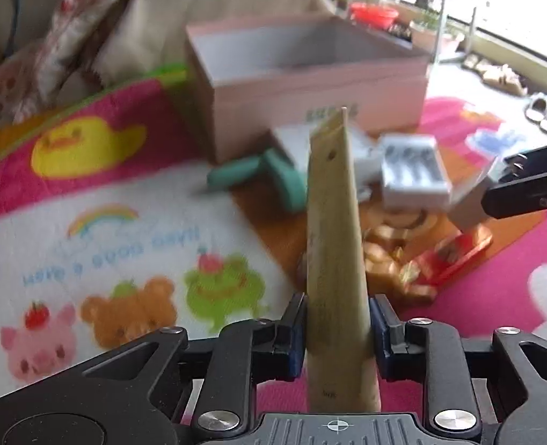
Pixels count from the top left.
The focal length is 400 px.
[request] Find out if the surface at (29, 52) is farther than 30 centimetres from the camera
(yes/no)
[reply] yes
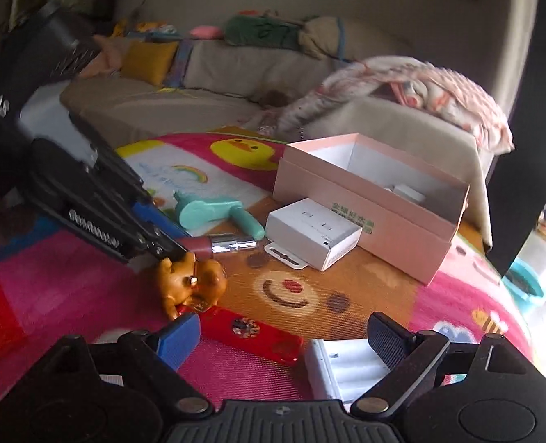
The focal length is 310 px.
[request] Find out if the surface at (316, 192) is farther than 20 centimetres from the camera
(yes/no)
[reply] yes
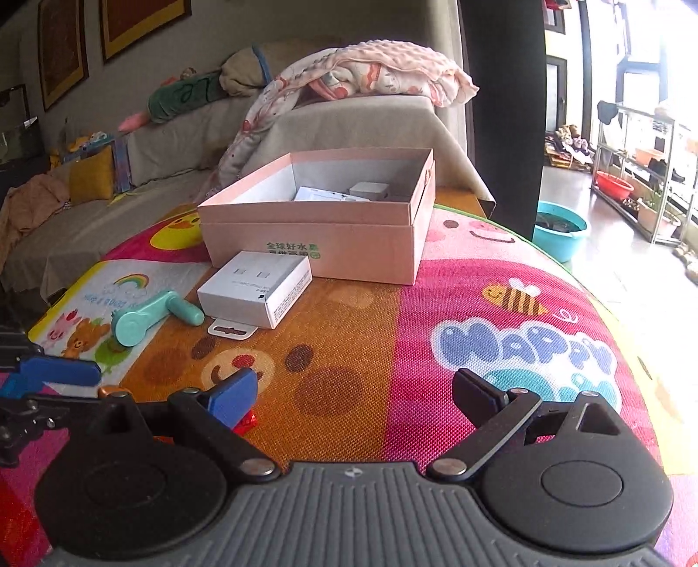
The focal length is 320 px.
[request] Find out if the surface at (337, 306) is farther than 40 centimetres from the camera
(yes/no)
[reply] no
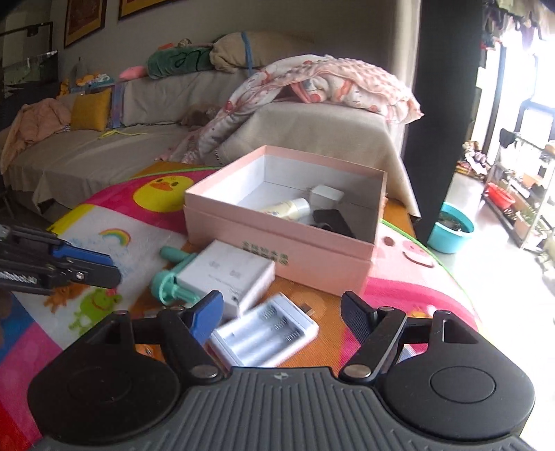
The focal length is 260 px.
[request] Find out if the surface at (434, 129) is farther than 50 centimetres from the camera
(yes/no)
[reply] yes
